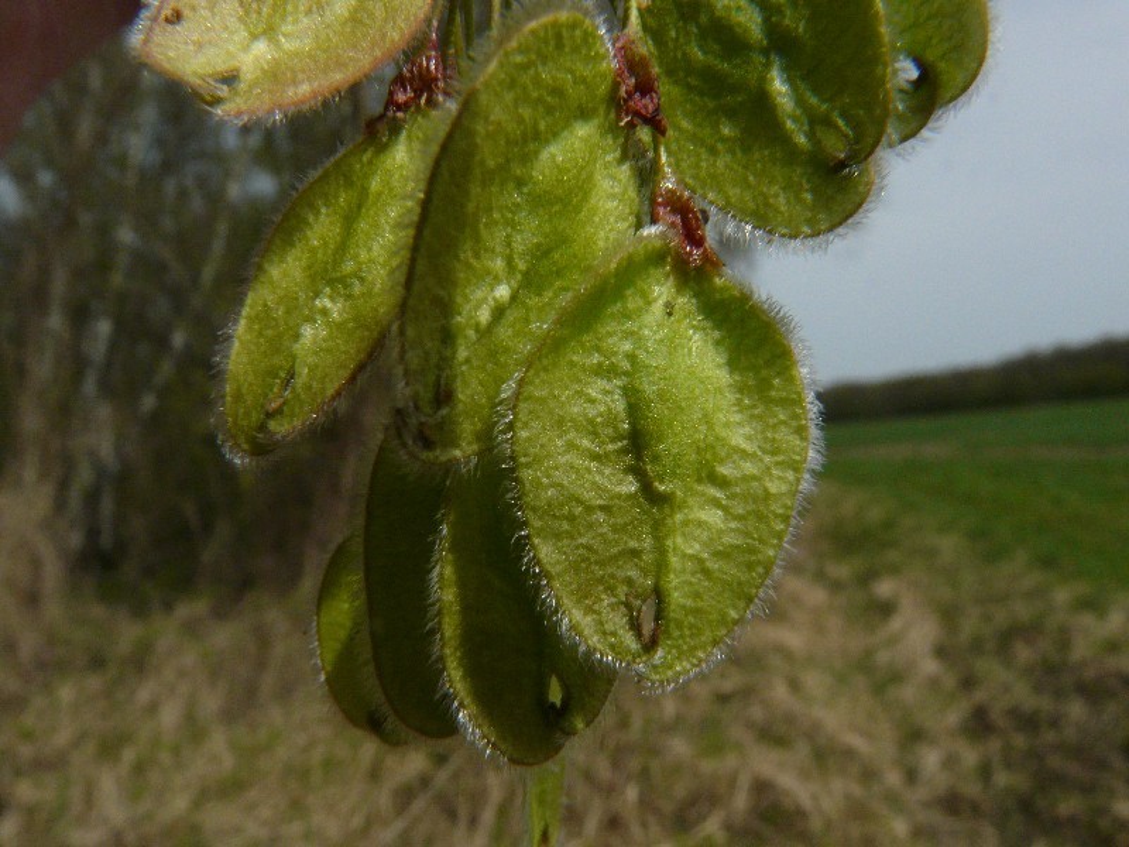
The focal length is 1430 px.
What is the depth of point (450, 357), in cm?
4.2
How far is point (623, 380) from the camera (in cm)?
4.4
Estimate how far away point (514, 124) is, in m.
0.042
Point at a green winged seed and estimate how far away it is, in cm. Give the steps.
Pixel: (659, 459)
Edges: (651, 679), (668, 243)
Size in the image = √((668 - 651)² + (679 - 243)²) = 436 px
Actual size ≈ 1.4 cm
Depth = focal length · actual size / size in the image = 1430 · 1.4 / 436 = 4.6 cm
